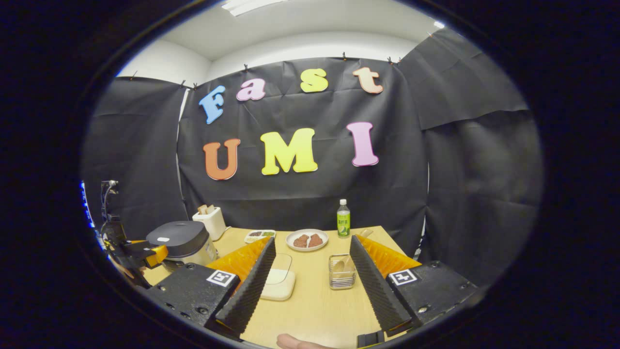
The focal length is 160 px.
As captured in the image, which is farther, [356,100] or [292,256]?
[356,100]

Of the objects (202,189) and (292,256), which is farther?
(202,189)

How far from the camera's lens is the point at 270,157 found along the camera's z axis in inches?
37.02

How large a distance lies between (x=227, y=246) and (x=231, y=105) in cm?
103.8

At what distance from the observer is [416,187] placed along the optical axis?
83.6cm

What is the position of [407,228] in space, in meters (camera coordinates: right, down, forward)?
(0.667, 0.393, 0.871)

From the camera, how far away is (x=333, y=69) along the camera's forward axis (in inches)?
34.42

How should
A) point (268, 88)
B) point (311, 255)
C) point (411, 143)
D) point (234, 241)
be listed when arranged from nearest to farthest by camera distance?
1. point (311, 255)
2. point (234, 241)
3. point (411, 143)
4. point (268, 88)

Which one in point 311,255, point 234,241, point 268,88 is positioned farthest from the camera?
point 268,88

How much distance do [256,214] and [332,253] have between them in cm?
59.3

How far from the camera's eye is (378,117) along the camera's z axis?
0.844 metres

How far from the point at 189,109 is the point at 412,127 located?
1.719 metres

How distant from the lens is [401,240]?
0.886 meters

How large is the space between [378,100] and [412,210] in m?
0.854

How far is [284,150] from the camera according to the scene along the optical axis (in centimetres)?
93.7

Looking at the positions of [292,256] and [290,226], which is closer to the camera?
[292,256]

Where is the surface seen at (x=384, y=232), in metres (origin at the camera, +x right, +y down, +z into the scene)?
(0.365, 0.303, 0.657)

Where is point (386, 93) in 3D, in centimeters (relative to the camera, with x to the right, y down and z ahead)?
(51.9, -64.4, 82.6)

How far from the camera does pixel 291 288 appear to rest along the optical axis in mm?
327

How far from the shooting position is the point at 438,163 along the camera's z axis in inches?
27.29

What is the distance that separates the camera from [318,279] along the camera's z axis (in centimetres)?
38.5

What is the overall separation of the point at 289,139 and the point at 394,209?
2.746 feet

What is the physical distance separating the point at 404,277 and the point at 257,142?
3.316ft
